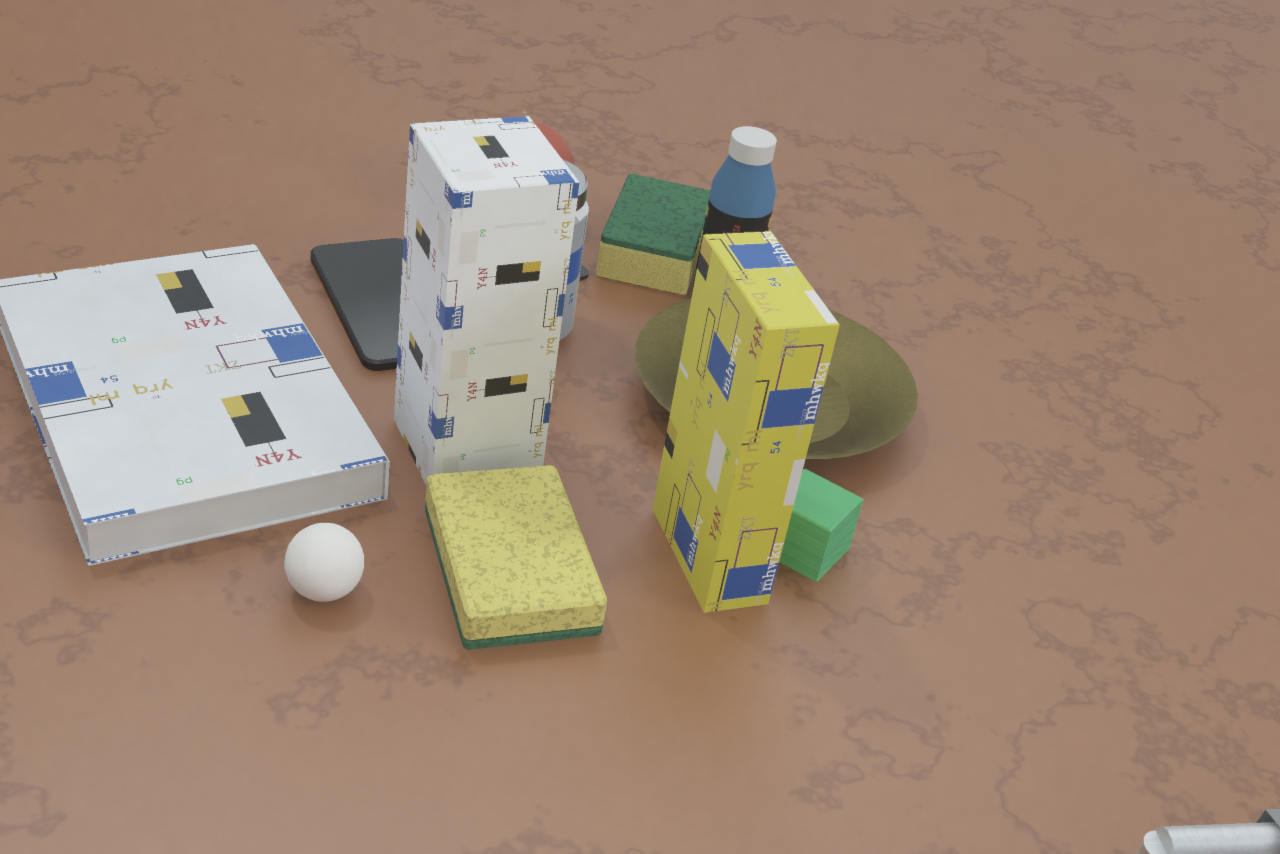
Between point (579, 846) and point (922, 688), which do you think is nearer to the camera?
point (579, 846)

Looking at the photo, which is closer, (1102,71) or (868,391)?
(868,391)

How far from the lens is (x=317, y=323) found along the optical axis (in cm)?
99.5

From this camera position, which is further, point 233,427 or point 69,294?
point 69,294

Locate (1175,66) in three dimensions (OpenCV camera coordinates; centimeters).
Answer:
(53.9, -36.3, 156.5)

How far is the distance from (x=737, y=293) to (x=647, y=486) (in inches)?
7.57

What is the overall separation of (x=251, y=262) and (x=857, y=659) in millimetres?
461

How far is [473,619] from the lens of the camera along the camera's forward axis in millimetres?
770

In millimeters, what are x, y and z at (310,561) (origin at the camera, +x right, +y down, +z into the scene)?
(-164, 67, 772)

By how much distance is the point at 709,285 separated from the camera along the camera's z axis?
782 mm

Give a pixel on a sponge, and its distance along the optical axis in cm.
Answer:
(513,557), 80.6 cm

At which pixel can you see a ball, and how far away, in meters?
[324,562], 0.772 meters

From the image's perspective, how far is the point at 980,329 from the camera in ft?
3.618

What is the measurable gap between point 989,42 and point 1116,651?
34.09 inches

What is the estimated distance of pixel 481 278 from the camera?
2.615 feet

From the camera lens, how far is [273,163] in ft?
3.784

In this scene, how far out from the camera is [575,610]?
78.7 cm

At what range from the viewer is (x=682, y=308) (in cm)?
102.8

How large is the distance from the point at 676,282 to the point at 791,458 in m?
0.324
